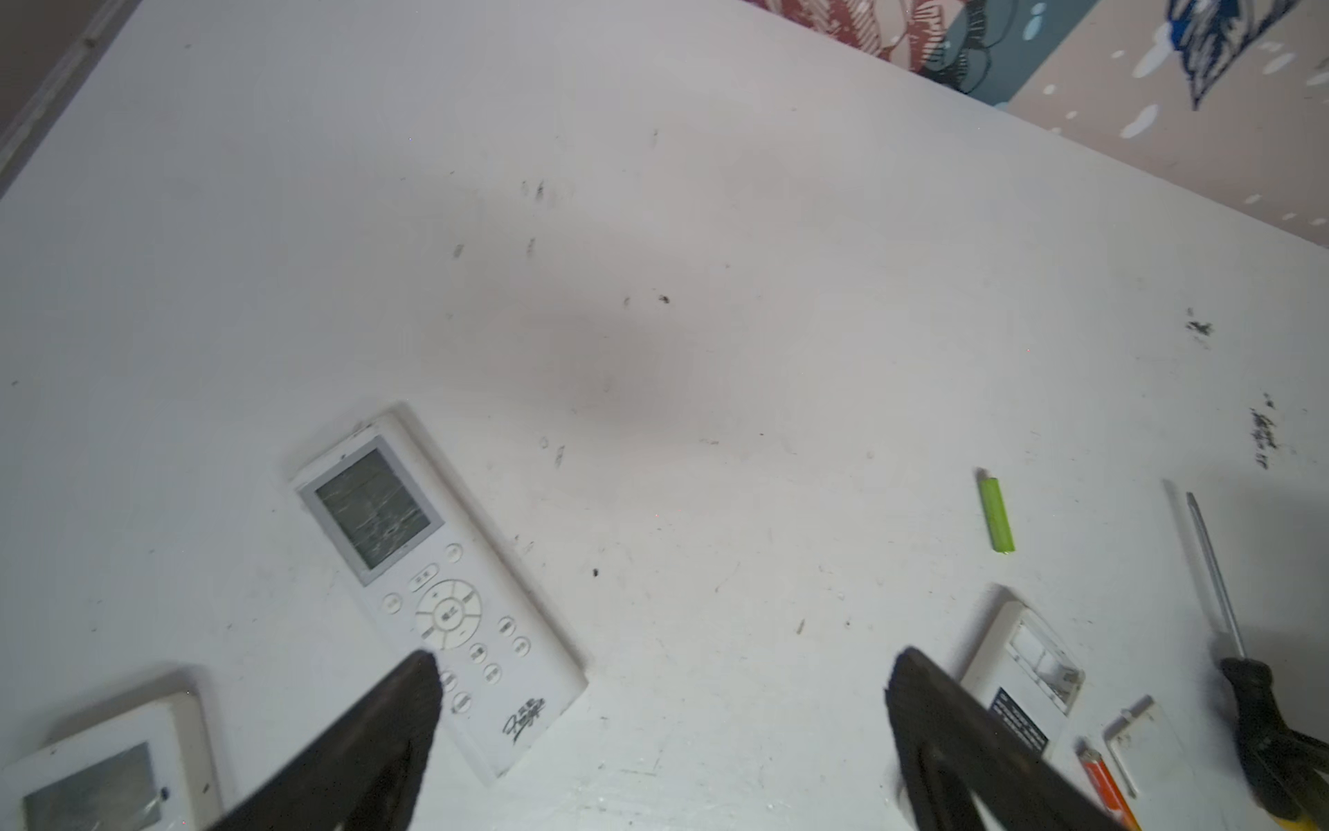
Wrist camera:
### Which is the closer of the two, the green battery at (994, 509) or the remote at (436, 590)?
That would be the remote.

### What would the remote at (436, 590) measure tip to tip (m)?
I'd put the remote at (436, 590) at 0.153 metres.

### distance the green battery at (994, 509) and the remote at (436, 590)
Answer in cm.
Looks like 32.3 centimetres.

